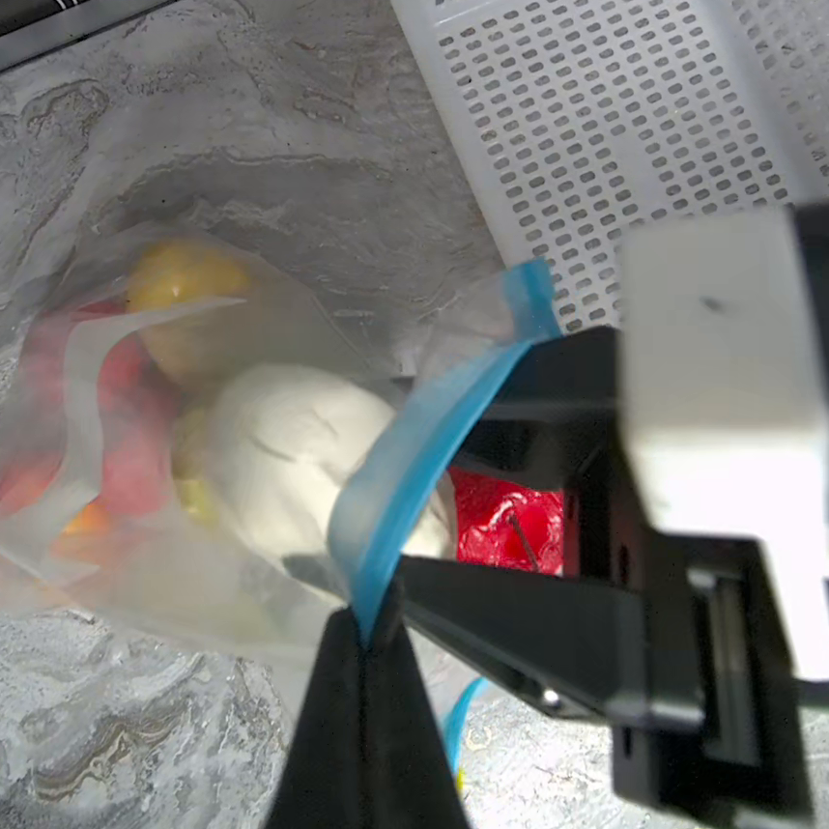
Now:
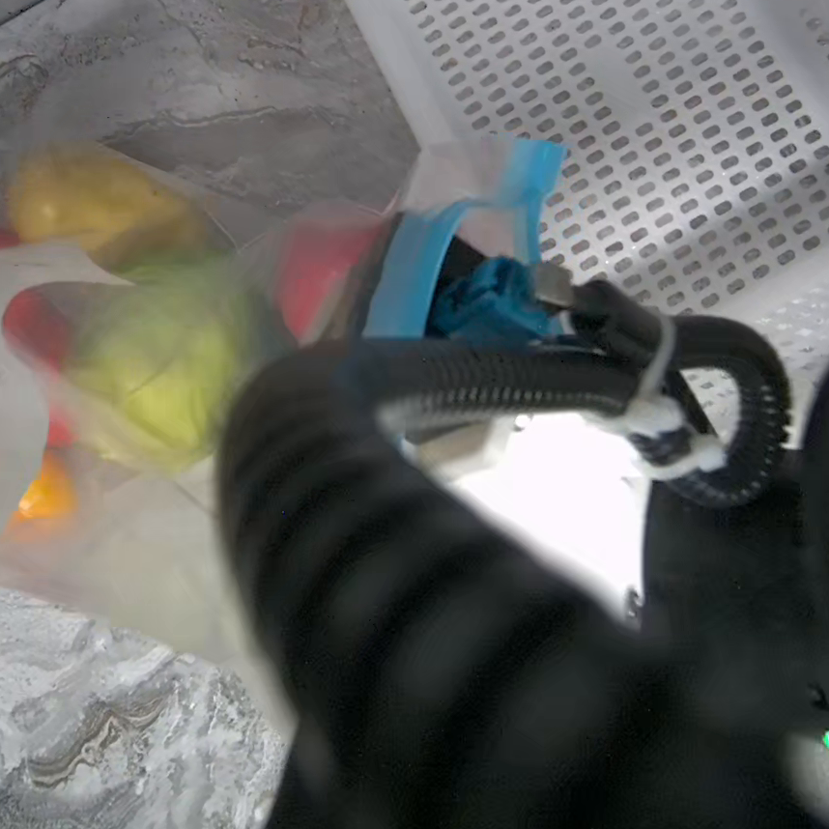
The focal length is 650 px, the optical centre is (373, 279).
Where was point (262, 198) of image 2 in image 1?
[307, 239]
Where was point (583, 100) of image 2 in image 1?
[606, 181]
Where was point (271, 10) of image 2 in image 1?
[328, 66]
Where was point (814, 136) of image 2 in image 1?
hidden
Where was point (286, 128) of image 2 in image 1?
[334, 177]
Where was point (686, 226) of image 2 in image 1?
hidden
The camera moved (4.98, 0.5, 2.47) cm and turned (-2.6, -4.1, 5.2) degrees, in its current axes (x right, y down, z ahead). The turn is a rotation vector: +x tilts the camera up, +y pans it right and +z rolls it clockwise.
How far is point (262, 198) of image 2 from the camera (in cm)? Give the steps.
In image 1: (307, 239)
Lens distortion: small
Without the rotation = (307, 239) rotated by (2.6, 4.1, -5.2) degrees = (349, 214)
Disparity in x = 349 - 262 = 87 px
Pixels from centre = 349 - 373 = -24 px
Depth = (focal length × move right - pixels from centre × move ahead) / disparity = (650 × 4.98 - (-24) × 2.47) / 87 = (3237 - (-59.28)) / 87 = 3296.28 / 87 = 37.9 cm
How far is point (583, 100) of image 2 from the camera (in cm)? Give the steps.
In image 1: (606, 181)
Lens distortion: small, but non-square pixels can throw off triangulation
Depth ≈ 37.3 cm
